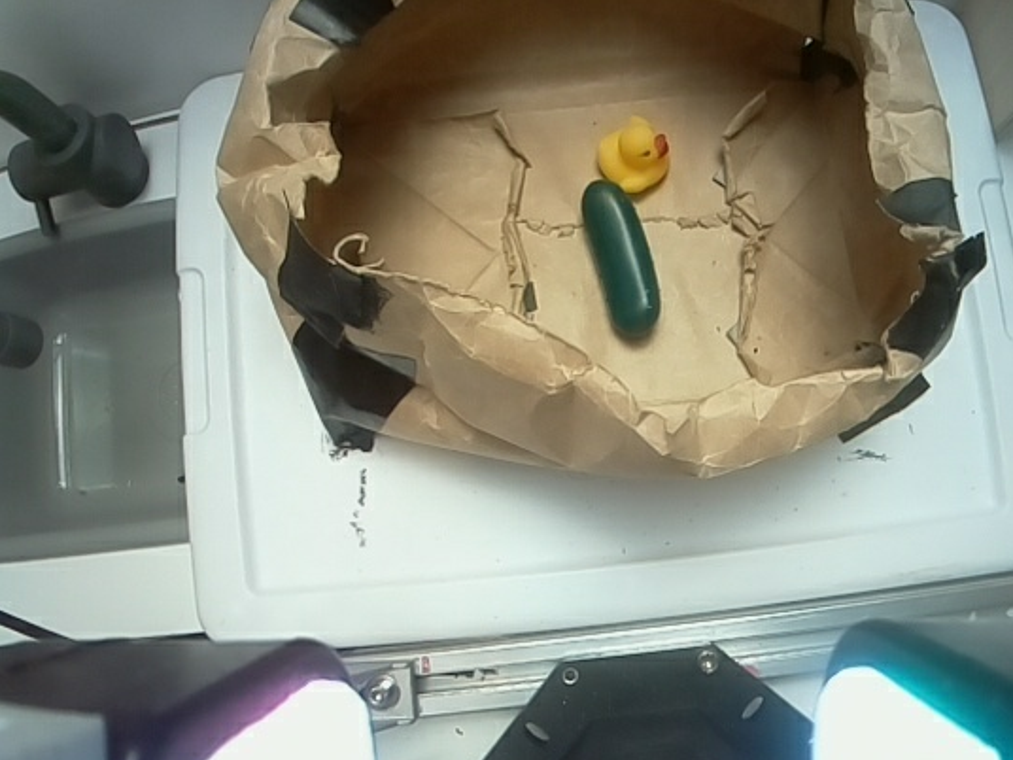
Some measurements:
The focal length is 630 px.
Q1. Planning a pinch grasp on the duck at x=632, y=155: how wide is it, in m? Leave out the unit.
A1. 0.033

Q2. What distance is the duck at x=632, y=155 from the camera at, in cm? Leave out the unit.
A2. 29.3

